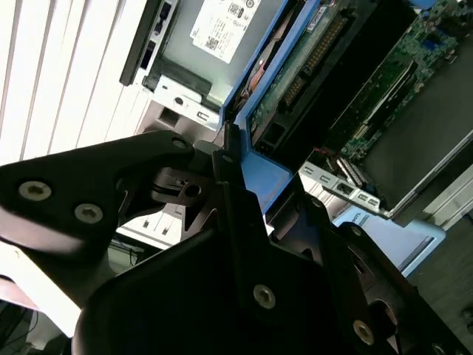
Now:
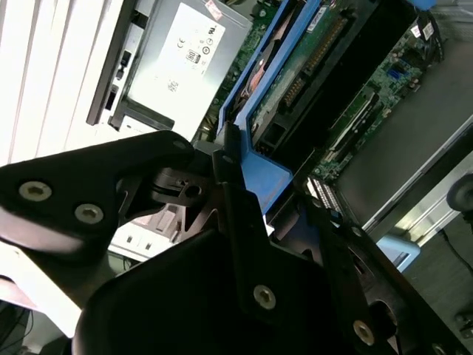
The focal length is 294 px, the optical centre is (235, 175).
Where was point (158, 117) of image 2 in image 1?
[195, 78]
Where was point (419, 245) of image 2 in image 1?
[444, 229]
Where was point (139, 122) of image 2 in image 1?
[176, 82]
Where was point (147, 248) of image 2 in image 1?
[164, 233]
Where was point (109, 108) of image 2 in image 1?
[144, 66]
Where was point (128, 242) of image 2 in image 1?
[144, 227]
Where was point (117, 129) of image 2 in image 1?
[152, 91]
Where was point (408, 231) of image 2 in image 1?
[432, 215]
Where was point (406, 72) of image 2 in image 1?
[441, 43]
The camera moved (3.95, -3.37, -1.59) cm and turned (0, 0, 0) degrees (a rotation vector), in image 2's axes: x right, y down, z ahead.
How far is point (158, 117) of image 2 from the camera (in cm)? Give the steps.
In image 1: (195, 78)
Lens distortion: small
With the camera's turn undone = (195, 78) rotated by (0, 0, 0) degrees = (195, 78)
Parallax in y = 78 − 117 = -39 px
Pixels from centre = 78 − 175 = -97 px
Depth = (focal length × move down − pixels from centre × move ahead) ÷ parallax = (294 × (-3.37) − (-97) × (-1.59)) ÷ (-39) = (-990.78 − 154.23) ÷ (-39) = -1145.01 ÷ (-39) = 29.4 cm
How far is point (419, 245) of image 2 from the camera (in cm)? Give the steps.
In image 1: (444, 229)
Lens distortion: small
With the camera's turn undone = (444, 229) rotated by (0, 0, 0) degrees = (444, 229)
Parallax in x = 444 − 419 = 25 px
Pixels from centre = 444 − 235 = 209 px
Depth = (focal length × move right − pixels from centre × move ahead) ÷ parallax = (294 × 3.95 − 209 × (-1.59)) ÷ 25 = (1161.3 − (-332.31)) ÷ 25 = 1493.61 ÷ 25 = 59.7 cm
